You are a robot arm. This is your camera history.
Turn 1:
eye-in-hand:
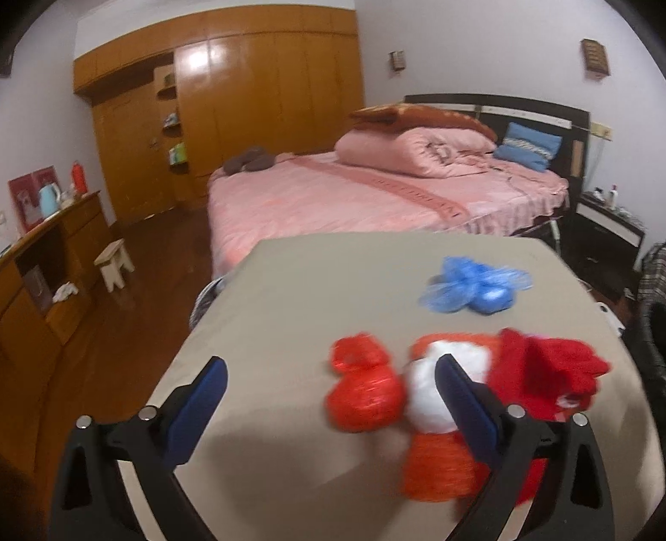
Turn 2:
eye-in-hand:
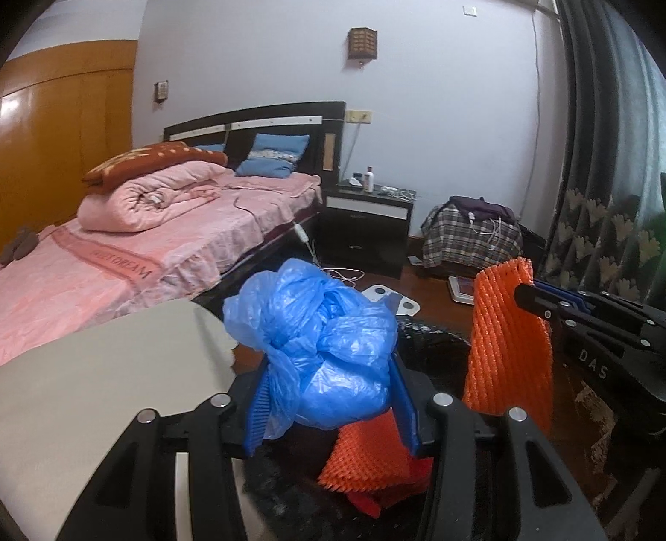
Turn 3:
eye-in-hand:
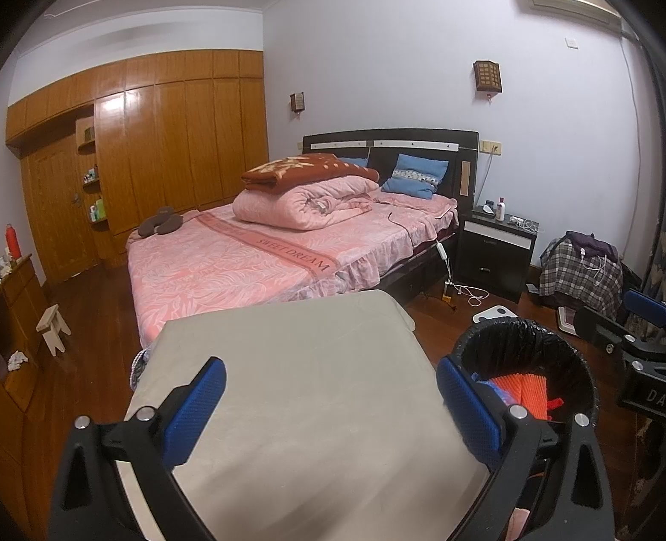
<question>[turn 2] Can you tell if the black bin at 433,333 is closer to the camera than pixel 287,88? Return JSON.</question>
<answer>{"estimate": true}</answer>
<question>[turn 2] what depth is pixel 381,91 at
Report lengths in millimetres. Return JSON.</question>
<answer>{"estimate_mm": 1398}</answer>
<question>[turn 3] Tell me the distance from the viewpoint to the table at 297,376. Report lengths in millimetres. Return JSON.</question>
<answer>{"estimate_mm": 423}</answer>
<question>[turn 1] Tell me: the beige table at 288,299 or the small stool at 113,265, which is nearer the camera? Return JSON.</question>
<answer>{"estimate": "beige table"}</answer>
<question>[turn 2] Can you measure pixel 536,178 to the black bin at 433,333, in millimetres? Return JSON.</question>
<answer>{"estimate_mm": 1646}</answer>
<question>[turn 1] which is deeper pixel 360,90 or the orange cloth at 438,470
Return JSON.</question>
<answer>{"estimate": "pixel 360,90"}</answer>
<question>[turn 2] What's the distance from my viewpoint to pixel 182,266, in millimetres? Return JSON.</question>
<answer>{"estimate_mm": 764}</answer>
